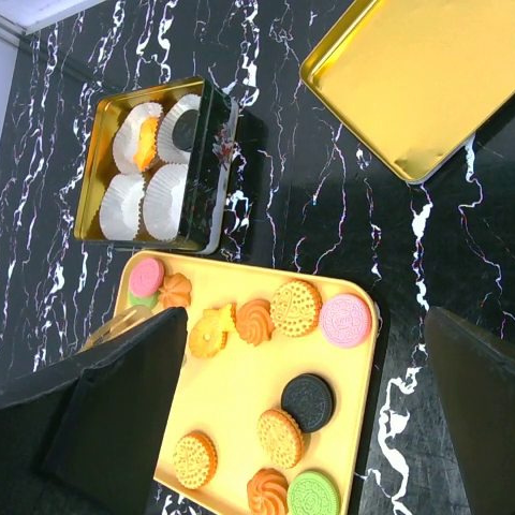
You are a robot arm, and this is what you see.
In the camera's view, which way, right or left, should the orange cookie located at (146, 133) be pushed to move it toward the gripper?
right
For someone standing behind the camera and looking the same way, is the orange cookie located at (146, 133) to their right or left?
left
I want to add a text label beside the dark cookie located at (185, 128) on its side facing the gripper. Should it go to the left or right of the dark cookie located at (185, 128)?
right
